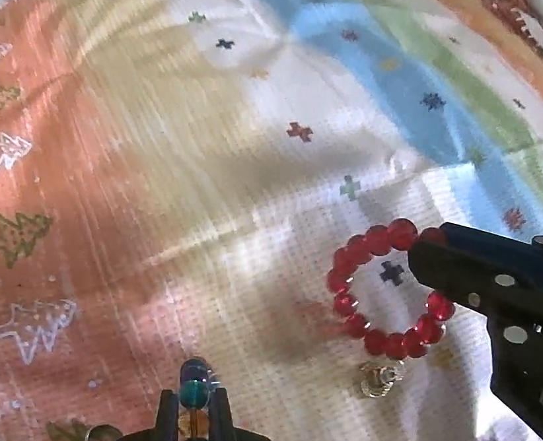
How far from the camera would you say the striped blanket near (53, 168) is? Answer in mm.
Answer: 225
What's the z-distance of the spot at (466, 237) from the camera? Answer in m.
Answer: 0.145
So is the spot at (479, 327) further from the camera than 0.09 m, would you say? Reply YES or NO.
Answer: YES
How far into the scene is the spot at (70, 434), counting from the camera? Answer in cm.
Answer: 14.6
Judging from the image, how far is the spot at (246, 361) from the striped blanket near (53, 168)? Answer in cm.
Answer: 16.5
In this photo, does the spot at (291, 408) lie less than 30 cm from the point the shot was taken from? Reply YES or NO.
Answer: YES
